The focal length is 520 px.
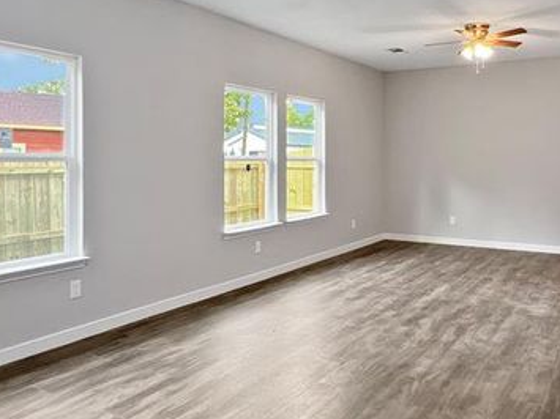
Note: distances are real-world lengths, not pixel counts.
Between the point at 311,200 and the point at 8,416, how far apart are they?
14.5ft

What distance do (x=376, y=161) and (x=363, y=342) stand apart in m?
4.65

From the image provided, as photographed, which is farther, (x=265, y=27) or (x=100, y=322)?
(x=265, y=27)

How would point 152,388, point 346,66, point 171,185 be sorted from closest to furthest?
point 152,388 → point 171,185 → point 346,66

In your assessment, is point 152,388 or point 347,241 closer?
point 152,388

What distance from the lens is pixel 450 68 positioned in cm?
744

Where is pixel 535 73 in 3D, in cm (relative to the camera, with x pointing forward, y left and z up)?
(678, -358, 192)

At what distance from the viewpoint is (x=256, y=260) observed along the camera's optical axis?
18.6ft

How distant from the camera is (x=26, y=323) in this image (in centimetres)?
372

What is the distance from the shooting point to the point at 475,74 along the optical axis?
7.20 metres

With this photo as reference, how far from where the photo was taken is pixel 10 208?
3.70m

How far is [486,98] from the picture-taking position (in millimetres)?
7210

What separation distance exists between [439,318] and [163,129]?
282cm

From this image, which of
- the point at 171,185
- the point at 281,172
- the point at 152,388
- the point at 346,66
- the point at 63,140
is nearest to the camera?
the point at 152,388

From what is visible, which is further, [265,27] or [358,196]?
[358,196]

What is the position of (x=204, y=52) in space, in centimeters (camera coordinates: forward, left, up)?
(484, 67, 147)

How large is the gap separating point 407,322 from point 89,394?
238 centimetres

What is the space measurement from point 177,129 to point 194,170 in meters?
0.41

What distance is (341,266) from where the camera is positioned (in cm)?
640

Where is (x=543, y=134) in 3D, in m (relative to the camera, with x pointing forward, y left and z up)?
(6.82, -3.69, 1.06)

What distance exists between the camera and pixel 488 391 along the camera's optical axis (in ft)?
9.66

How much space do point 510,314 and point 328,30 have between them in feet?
11.1

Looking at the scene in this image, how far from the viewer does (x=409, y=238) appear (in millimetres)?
8105
